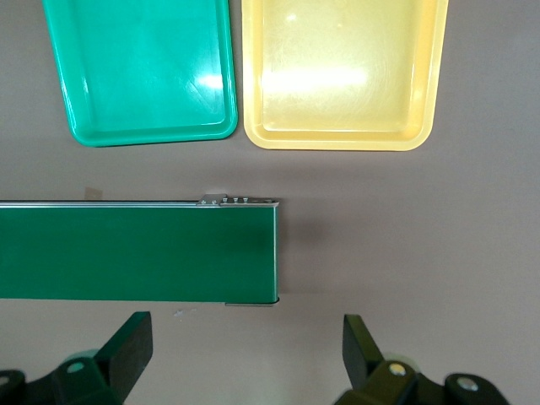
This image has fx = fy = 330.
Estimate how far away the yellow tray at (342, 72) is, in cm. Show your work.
Physical span ~ 26.4 cm
Opposite edges: (244, 75), (438, 75)
Span in pixels = 438 - 244 = 194 px
Depth = focal length * physical span / span in pixels = 330 * 26.4 / 194 = 44.9 cm
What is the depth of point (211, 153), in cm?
50.6
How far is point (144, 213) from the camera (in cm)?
46.2
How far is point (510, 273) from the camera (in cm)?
53.3
